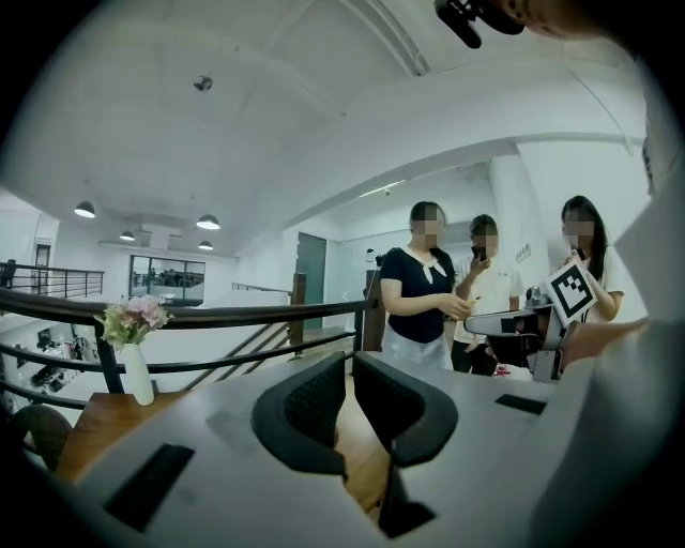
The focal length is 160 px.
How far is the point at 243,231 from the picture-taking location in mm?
4198

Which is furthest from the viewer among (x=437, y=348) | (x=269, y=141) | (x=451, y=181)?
(x=451, y=181)

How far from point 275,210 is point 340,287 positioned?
7.832ft

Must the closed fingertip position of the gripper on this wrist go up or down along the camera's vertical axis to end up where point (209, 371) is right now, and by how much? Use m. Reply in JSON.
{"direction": "down", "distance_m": 1.077}

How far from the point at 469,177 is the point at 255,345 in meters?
4.329

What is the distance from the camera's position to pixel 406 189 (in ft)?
10.061

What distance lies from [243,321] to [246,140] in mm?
3056

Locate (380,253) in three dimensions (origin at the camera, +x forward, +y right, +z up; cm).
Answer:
(348.1, 75.6, 43.0)

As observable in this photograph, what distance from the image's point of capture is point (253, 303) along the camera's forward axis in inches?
75.45

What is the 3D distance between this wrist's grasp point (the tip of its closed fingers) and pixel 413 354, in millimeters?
801

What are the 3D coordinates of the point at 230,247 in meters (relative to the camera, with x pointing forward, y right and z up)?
(5.279, -4.322, 0.936)

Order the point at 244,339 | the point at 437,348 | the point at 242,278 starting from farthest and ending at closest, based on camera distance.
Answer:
the point at 242,278, the point at 244,339, the point at 437,348

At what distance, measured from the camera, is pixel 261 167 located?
2.698 m

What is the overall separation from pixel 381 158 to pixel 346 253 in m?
2.911

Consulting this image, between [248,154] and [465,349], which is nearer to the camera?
[465,349]

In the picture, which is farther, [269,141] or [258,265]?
[258,265]

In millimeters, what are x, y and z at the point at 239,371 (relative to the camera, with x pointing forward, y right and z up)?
(1633, -1347, -1256)

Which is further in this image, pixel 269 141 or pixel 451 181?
pixel 451 181

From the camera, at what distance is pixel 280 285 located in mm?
3160

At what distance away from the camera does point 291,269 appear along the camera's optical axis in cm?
335.7

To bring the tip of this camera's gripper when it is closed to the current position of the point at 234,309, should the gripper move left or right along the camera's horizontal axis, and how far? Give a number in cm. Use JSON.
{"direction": "left", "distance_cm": 46.7}

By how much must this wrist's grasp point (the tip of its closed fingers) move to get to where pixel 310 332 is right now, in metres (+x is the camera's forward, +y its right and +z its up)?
(3.418, -0.810, -1.315)

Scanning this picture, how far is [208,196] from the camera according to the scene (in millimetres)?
3184

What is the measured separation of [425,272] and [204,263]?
7280 millimetres

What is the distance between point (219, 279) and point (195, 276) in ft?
3.166

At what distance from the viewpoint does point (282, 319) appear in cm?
73.5

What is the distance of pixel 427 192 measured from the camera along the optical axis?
279.0cm
